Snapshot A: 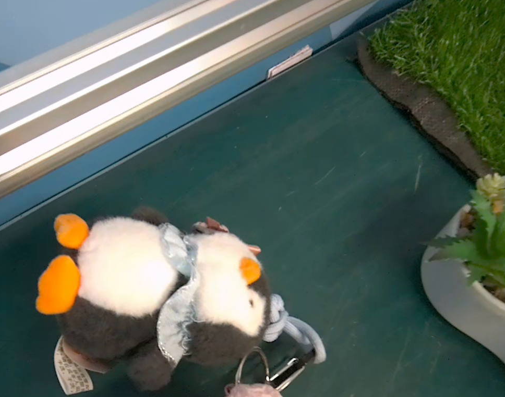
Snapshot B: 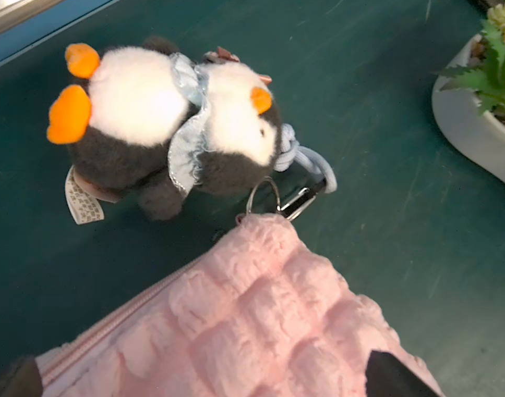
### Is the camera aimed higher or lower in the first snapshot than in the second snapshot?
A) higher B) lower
A)

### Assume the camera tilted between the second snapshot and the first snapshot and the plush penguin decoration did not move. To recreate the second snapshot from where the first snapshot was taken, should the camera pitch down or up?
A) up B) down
B)

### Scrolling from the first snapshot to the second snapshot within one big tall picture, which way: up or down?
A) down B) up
A)

